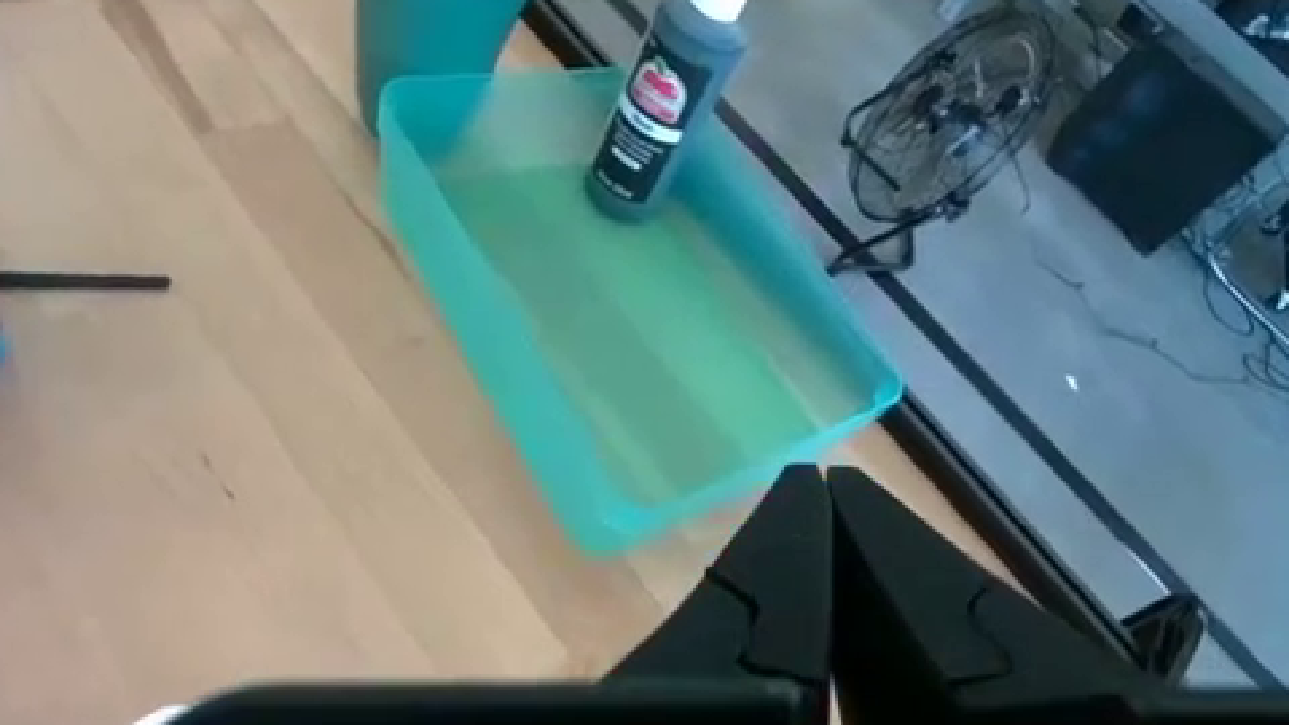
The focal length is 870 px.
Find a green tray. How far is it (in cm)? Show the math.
Position in the image: (702, 390)
Endpoints: (506, 69), (751, 486)
Span in the image = sqrt((751 - 506)**2 + (486 - 69)**2) = 484 px
Actual span ~ 25.6 cm
Depth = focal length * actual span / span in the image = 870 * 25.6 / 484 = 46.0 cm
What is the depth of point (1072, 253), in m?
2.48
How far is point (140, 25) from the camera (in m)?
0.46
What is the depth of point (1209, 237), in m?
2.79
